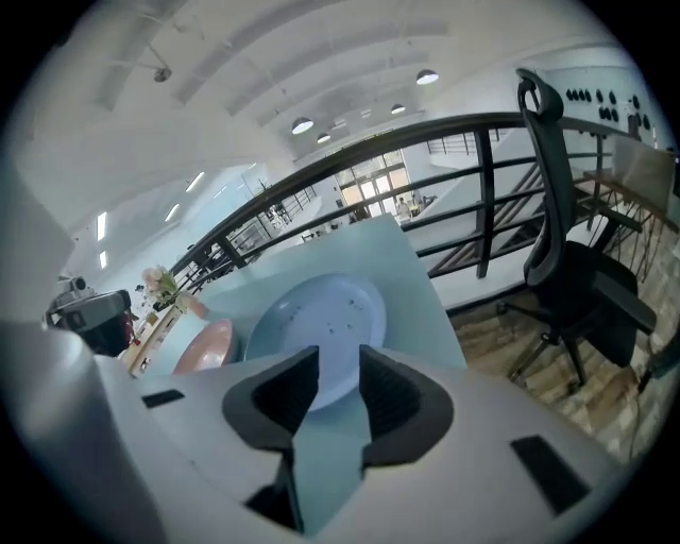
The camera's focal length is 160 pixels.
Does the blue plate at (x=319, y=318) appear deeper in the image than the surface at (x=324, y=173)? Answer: no
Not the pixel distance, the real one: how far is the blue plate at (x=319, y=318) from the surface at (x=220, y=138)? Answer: 4.461 m
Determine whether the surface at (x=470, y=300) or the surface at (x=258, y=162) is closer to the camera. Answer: the surface at (x=470, y=300)
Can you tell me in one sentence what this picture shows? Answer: A robot gripper reaches over a pale blue-green table holding a bluish plate and a pink dish, beside a dark railing and a black office chair.
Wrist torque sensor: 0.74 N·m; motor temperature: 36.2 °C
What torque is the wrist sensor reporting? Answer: The wrist torque sensor is reporting 0.74 N·m.
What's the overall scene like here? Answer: This is a fisheye view from an upper level of a bright, open indoor space with white ceilings and hanging lamps. A table with dishes stands next to a dark railing that overlooks a lower floor, where bright doors and a few people can be seen. A black office chair sits to the right, and some flowers are on the left.
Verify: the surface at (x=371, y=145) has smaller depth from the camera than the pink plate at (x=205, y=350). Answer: no
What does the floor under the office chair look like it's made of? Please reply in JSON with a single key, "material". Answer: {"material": "wood or wood-look planks"}
